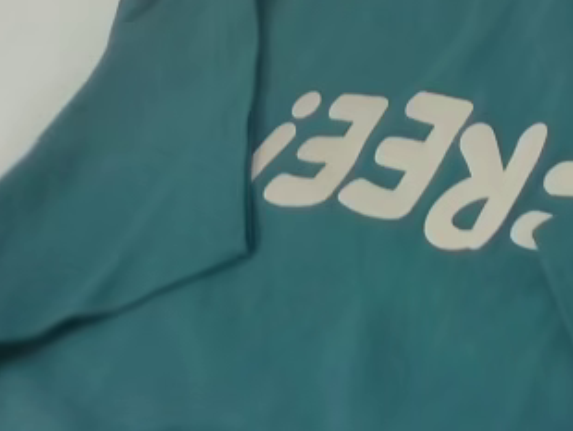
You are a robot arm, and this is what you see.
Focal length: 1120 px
For point (324, 204) versus point (316, 21), closer to the camera is point (324, 204).
By my estimate, point (198, 274) is 0.432 m from the camera.
Measured from the camera, point (481, 400) is 0.312 m away.
By my estimate, point (292, 217) is 0.417 m from the camera.
Seen from the camera, point (47, 402) lies at a depth of 0.447 m.
Relative to the camera, point (243, 330) sits at a depth of 0.397 m.
